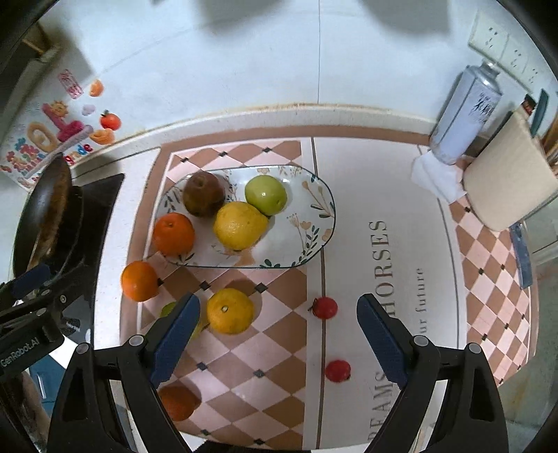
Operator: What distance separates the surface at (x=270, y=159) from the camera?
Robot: 36.1 cm
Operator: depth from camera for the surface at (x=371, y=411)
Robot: 20.6 cm
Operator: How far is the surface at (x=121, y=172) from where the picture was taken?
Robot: 40.8 cm
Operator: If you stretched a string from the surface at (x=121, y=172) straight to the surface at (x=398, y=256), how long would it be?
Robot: 60.2 cm
